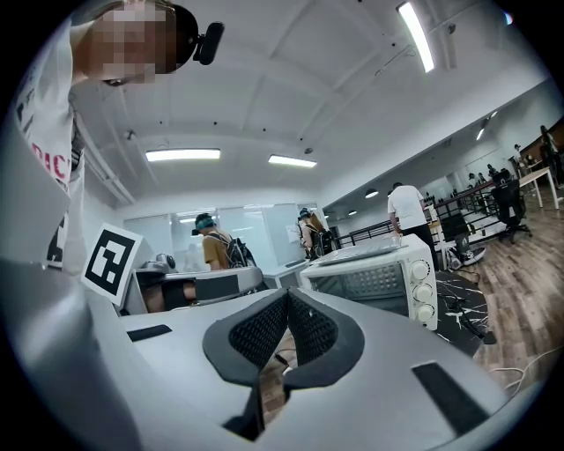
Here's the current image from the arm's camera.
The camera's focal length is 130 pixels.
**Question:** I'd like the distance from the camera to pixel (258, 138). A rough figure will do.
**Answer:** approximately 276 centimetres

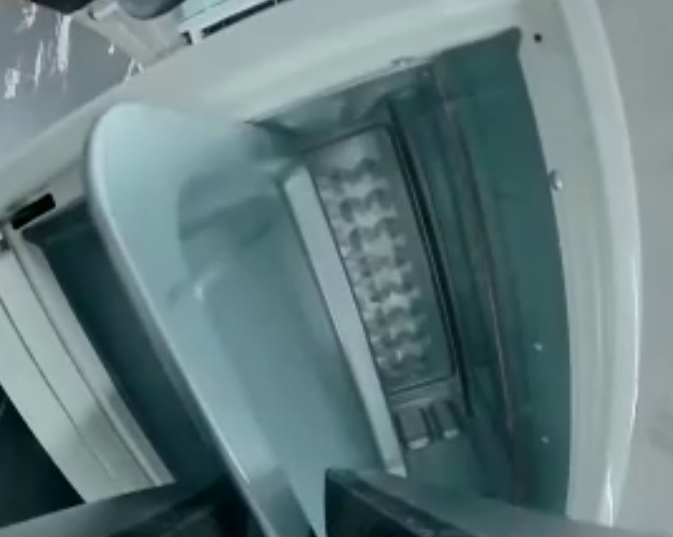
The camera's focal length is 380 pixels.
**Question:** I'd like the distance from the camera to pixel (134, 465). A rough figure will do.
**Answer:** approximately 16 centimetres

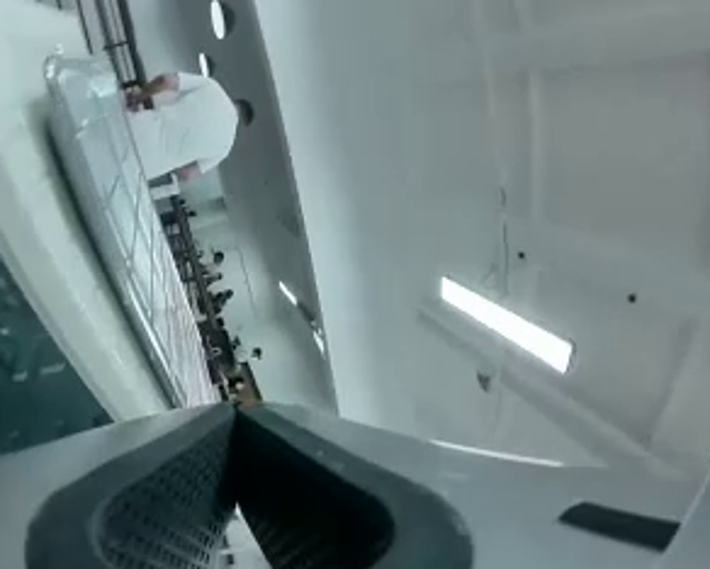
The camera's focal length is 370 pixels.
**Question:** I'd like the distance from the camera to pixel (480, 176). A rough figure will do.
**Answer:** approximately 327 centimetres

